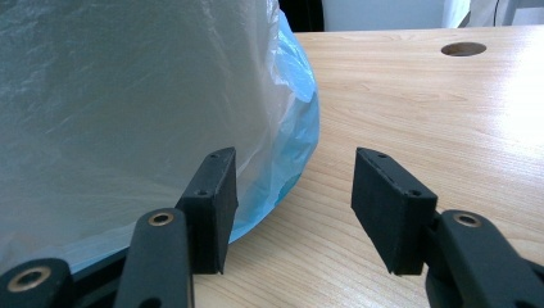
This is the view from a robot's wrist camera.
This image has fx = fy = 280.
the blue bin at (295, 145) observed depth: 16 cm
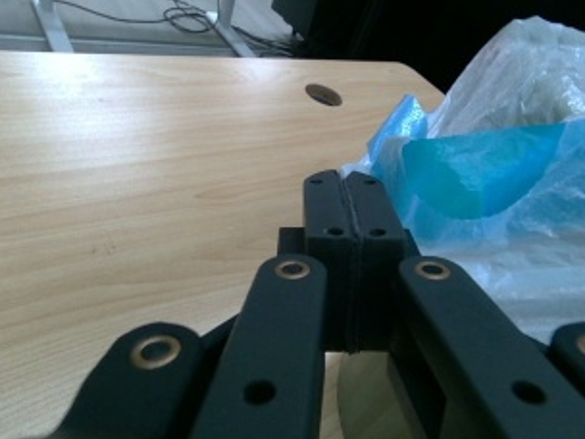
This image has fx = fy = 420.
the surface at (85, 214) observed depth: 28 cm
